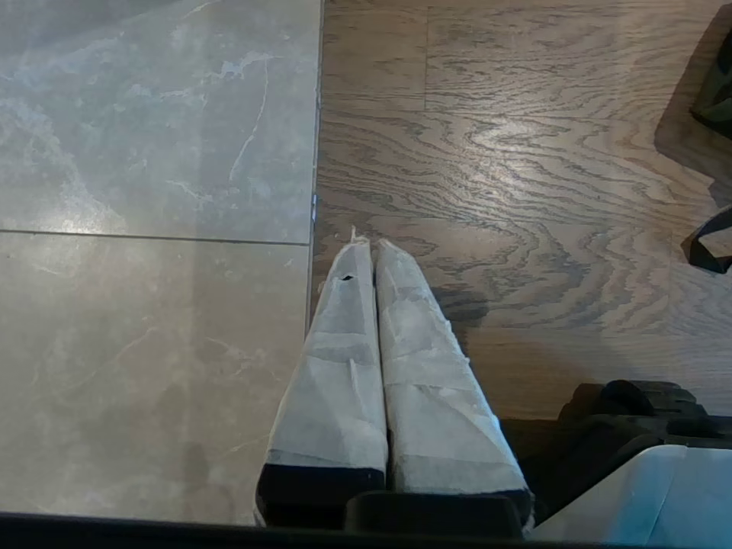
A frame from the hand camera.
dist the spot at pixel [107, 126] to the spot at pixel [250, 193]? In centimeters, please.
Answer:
19.8
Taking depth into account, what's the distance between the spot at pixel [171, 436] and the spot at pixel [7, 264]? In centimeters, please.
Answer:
30.0
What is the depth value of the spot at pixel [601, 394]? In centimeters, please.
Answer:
59.8
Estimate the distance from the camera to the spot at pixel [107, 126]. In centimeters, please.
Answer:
58.5
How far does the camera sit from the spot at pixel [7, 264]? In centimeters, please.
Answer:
57.8
